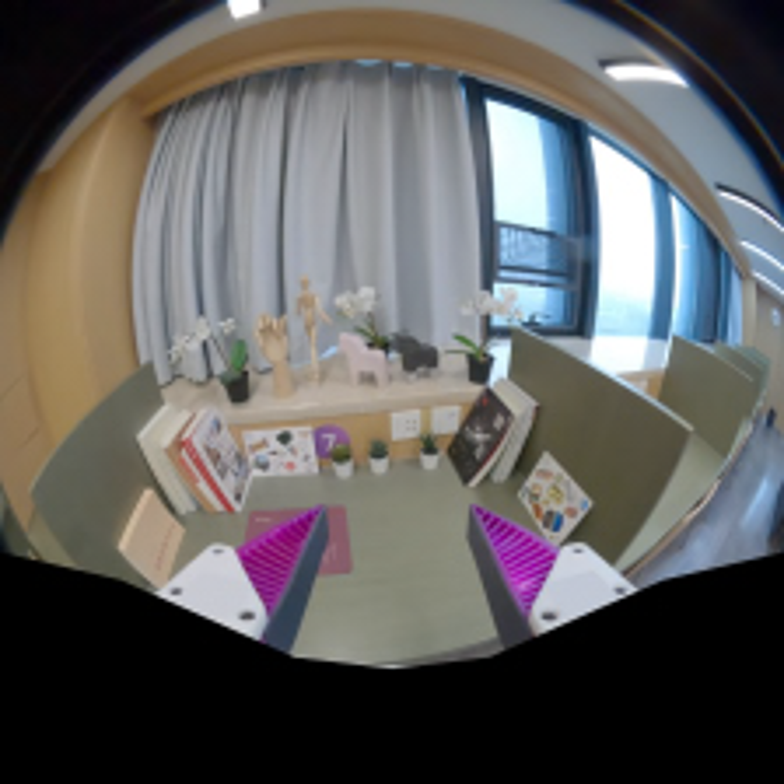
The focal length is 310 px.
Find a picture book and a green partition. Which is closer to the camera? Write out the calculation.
Picture book: pixel (484, 432), depth ~ 81.2 cm
Green partition: pixel (603, 428), depth ~ 50.4 cm
Depths: 50.4 < 81.2
Closer: green partition
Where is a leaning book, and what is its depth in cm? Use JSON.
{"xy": [183, 449], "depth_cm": 62.4}
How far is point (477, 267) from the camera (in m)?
1.11
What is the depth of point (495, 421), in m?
0.79
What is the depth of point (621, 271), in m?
1.35
